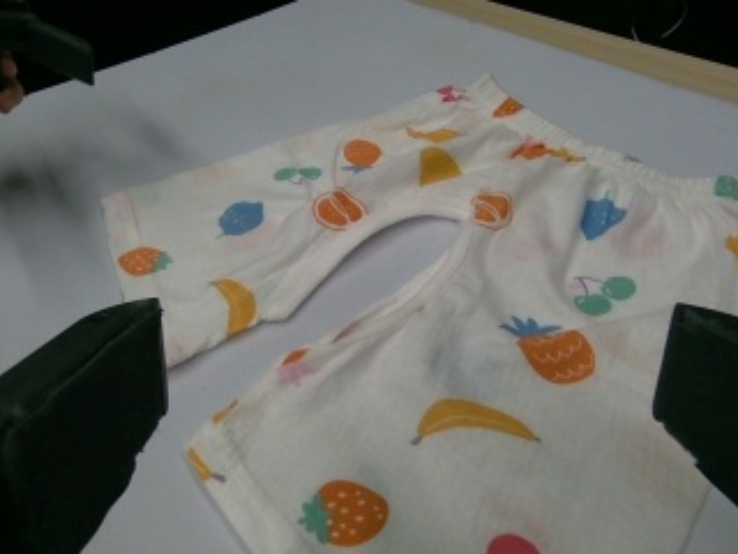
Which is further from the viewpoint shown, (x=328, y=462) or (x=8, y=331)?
(x=8, y=331)

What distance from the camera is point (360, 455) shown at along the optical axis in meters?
0.190

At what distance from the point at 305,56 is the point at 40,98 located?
0.251 m

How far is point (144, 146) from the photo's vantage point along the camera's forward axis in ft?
1.225

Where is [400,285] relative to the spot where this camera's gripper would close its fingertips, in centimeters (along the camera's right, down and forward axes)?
(0.9, -0.5, 13.8)

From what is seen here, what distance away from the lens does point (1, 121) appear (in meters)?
0.432

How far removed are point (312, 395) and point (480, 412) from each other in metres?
0.068

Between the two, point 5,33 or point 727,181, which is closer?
point 727,181

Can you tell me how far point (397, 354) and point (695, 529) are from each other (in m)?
0.117

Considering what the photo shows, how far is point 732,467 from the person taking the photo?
7.5cm

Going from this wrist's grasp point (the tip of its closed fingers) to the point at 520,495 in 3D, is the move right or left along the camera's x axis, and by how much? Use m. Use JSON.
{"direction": "right", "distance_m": 0.046}

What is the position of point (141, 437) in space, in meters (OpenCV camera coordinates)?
(-0.036, 0.025, 0.078)

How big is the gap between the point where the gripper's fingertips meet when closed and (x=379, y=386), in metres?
0.102

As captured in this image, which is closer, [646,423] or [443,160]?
[646,423]

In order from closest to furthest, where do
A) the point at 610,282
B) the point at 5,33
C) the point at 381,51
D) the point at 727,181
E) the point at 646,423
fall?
the point at 646,423 → the point at 610,282 → the point at 727,181 → the point at 5,33 → the point at 381,51

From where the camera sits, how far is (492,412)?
19.6 centimetres

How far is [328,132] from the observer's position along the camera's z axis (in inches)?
14.00

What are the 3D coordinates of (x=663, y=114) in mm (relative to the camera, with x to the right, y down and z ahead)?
(194, -107, 332)

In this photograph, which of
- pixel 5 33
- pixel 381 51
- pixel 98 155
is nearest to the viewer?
pixel 5 33

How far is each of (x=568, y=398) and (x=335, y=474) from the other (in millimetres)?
95

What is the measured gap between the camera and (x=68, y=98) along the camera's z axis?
0.450 meters

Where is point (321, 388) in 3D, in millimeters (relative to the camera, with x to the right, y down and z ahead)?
(-20, 47, 209)

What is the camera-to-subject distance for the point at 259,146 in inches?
14.05

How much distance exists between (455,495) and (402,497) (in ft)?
0.062

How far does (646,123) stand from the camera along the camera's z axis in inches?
12.83

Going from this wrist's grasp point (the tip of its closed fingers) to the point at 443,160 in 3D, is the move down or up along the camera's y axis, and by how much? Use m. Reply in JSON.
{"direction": "up", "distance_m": 0.077}

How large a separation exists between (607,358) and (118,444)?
0.192 m
